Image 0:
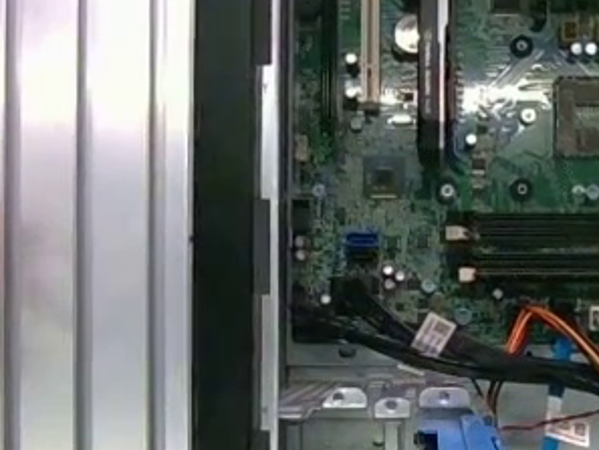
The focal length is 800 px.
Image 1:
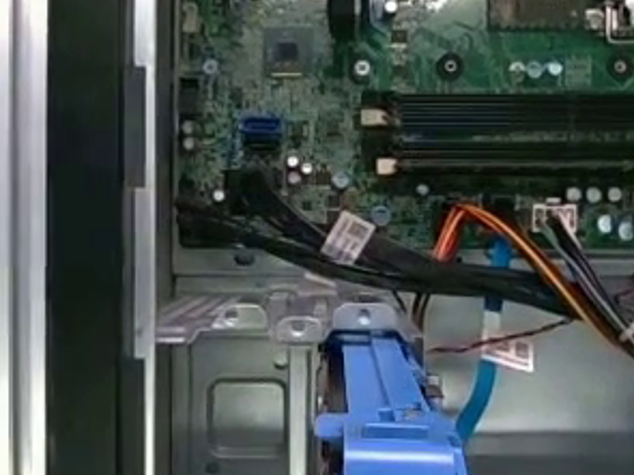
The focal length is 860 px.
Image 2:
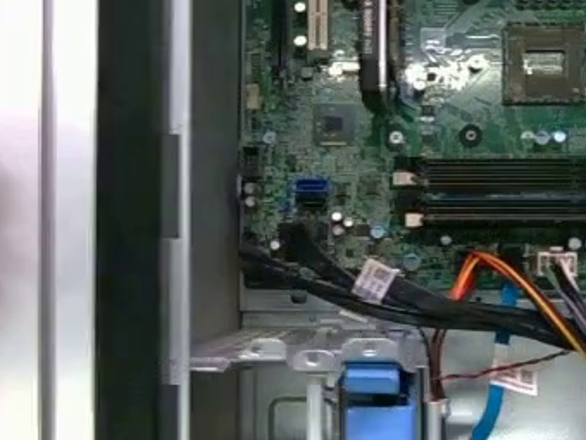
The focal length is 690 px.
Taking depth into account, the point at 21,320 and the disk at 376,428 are 10 inches apart.
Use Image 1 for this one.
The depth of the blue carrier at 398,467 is 5 inches.
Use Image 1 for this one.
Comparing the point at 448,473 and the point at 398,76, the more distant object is the point at 398,76.
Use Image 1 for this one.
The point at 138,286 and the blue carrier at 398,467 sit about 4 inches from each other.
